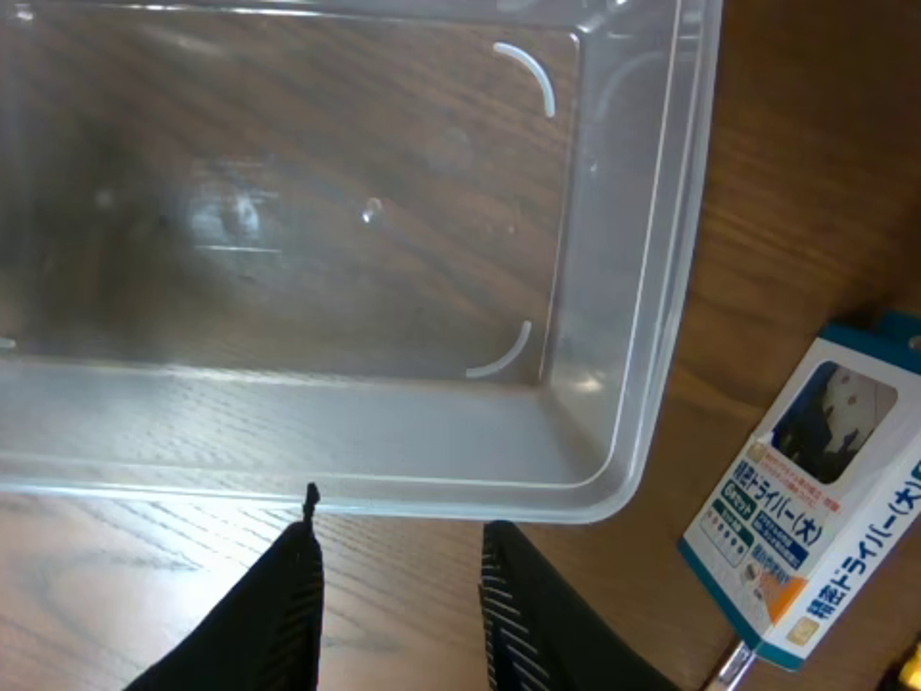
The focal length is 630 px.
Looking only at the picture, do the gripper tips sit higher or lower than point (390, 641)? Higher.
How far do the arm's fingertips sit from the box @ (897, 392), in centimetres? 23.5 centimetres.
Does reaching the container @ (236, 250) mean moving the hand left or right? Left.
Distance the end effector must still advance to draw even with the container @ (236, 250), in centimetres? 20.4 centimetres.
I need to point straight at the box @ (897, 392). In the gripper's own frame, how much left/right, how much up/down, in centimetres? Right: 18.8 centimetres, down: 4.3 centimetres.
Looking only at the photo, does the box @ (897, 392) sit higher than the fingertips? Yes.
